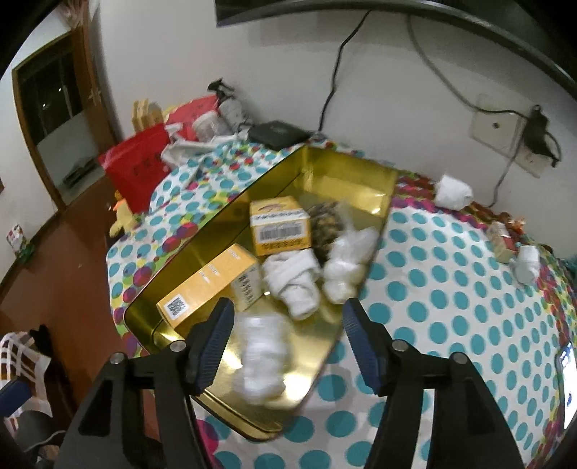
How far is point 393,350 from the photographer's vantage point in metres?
0.070

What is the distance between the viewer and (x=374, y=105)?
0.338 metres

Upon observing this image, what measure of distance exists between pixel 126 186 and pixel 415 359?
515mm

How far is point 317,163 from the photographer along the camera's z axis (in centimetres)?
33.4

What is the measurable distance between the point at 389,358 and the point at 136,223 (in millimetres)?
579

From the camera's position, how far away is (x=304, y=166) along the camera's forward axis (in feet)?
1.124

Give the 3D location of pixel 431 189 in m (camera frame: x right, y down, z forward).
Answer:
(0.257, -0.099, 0.329)

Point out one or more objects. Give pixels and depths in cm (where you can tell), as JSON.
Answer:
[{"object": "gold tin box", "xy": [346, 180], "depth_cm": 32.7}, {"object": "phone", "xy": [568, 382]}, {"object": "white sock roll", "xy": [452, 191], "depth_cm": 26.4}, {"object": "rolled white sock", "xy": [295, 281], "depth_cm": 17.9}, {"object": "polka-dot table", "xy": [450, 289], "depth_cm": 20.2}, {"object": "small red box", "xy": [501, 245]}]

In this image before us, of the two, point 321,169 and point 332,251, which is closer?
point 332,251

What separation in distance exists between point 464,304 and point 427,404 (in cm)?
12.2

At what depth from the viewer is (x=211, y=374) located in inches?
2.89

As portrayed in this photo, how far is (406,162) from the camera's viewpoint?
1.219 ft

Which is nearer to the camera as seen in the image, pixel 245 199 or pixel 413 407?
pixel 413 407

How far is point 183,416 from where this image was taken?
42 mm

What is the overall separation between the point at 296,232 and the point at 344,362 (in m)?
0.122

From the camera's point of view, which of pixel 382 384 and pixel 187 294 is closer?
pixel 382 384

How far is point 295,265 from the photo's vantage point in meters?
0.186

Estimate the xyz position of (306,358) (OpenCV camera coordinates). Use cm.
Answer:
(1.6, 9.6, 17.1)
